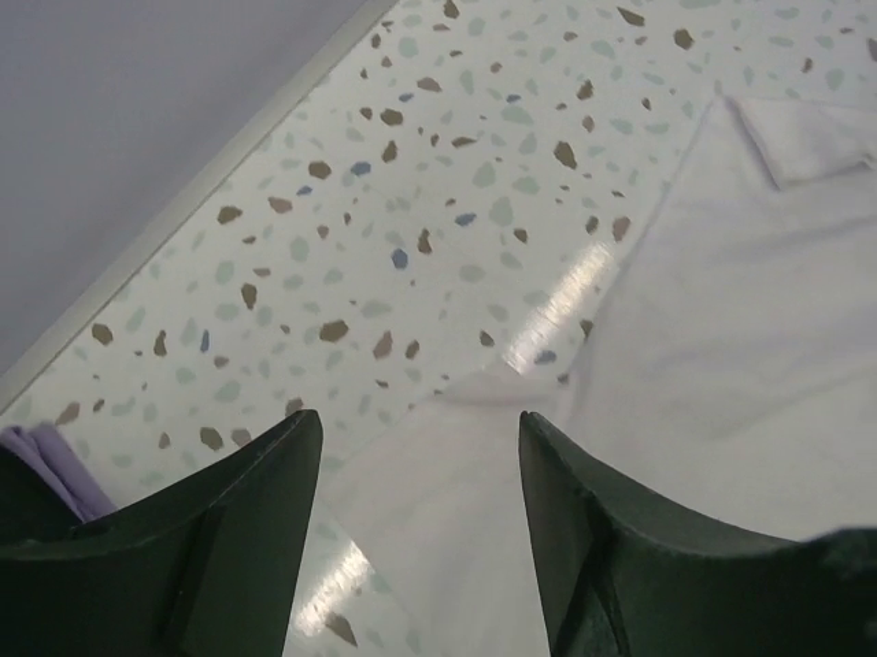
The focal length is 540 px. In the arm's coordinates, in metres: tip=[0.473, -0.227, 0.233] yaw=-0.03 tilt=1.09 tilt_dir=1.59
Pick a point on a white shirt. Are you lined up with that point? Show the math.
White shirt: at (713, 315)
Going straight down, the gripper lands at: (460, 448)
Offset right in the image ≈ 0.176 m
Offset up in the image ≈ 0.090 m
Image right, in the arm's axes = (cos(yaw), sin(yaw)) = (cos(-0.03), sin(-0.03)) = (1.000, -0.030)
Image up, in the arm's axes = (-sin(yaw), cos(yaw)) = (0.030, 1.000)
Move = offset right · image right + offset up · image up = 0.176 · (1.000, -0.030) + 0.090 · (0.030, 1.000) = (0.179, 0.085) m
Target = tip + move = (0.473, -0.227) + (0.179, 0.085) = (0.652, -0.142) m
Distance to move = √(0.179² + 0.085²) = 0.198 m
Lined up (within 0.02 m)? 0.198 ≥ 0.02, so no
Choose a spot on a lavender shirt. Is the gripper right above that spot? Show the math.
Lavender shirt: at (41, 459)
Going straight down, the gripper lands at: (460, 448)
Offset right in the image ≈ -0.285 m
Offset up in the image ≈ -0.009 m
Image right, in the arm's axes = (cos(yaw), sin(yaw)) = (cos(-0.03), sin(-0.03)) = (1.000, -0.030)
Image up, in the arm's axes = (-sin(yaw), cos(yaw)) = (0.030, 1.000)
Move = offset right · image right + offset up · image up = -0.285 · (1.000, -0.030) + (-0.009) · (0.030, 1.000) = (-0.285, 0.000) m
Target = tip + move = (0.473, -0.227) + (-0.285, 0.000) = (0.188, -0.227) m
Distance to move = √((-0.285)² + 0.000²) = 0.285 m
Lined up (within 0.02 m)? 0.285 ≥ 0.02, so no
